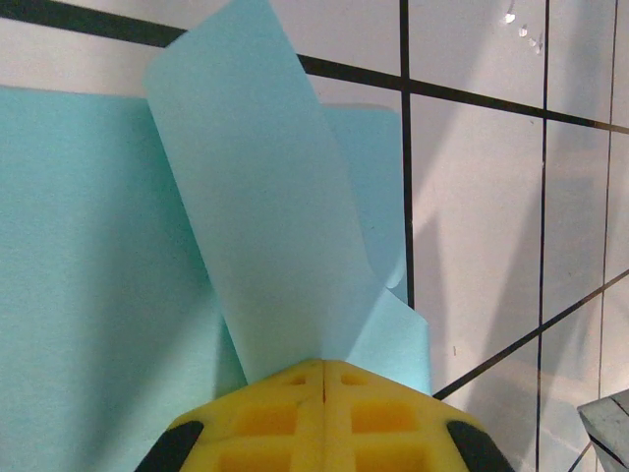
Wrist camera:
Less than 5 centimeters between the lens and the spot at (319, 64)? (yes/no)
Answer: no
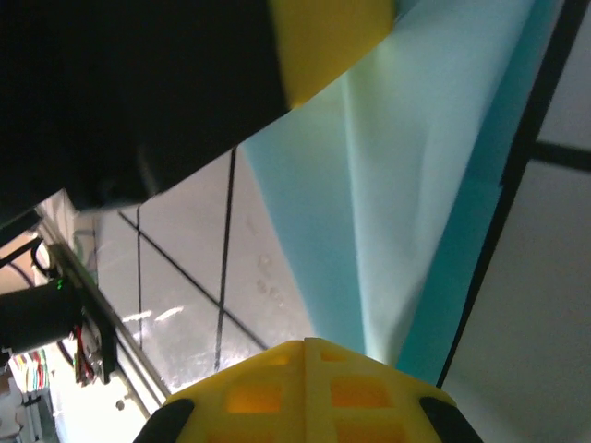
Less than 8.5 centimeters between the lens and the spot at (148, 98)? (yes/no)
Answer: yes
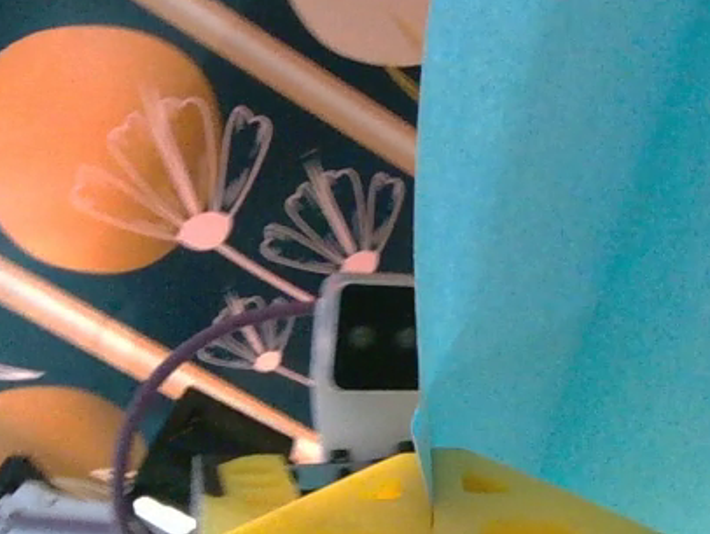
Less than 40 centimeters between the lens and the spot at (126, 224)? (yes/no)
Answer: no
